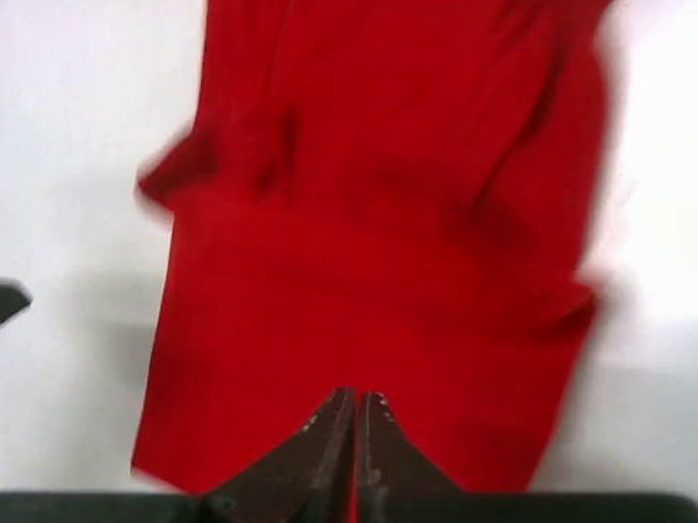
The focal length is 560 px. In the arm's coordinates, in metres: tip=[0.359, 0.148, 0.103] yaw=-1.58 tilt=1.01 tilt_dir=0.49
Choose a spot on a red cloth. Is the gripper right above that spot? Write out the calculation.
Red cloth: pixel (376, 185)
Going straight down, the gripper lands at: (502, 379)
Gap right in the picture ≈ -0.058 m
Gap up in the picture ≈ 0.081 m
Picture right, in the arm's axes = (cos(yaw), sin(yaw)) = (cos(-1.58), sin(-1.58)) = (-0.009, -1.000)
Picture up, in the arm's axes = (-sin(yaw), cos(yaw)) = (1.000, -0.009)
Move = gap right × picture right + gap up × picture up = -0.058 × (-0.009, -1.000) + 0.081 × (1.000, -0.009) = (0.082, 0.057) m
Goal = tip + move = (0.359, 0.148) + (0.082, 0.057) = (0.441, 0.205) m
Distance to move = √(0.082² + 0.057²) = 0.100 m
Lined up (within 0.02 m)? 0.100 ≥ 0.02, so no
